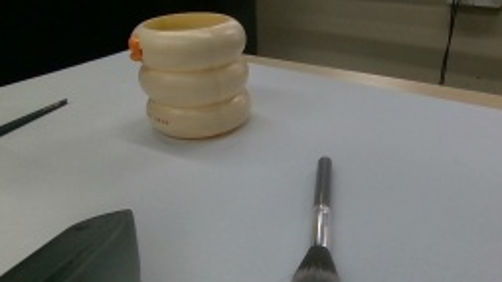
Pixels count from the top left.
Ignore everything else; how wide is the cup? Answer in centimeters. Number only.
9.8

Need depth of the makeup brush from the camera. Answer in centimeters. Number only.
27.4

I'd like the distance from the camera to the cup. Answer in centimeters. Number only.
37.1

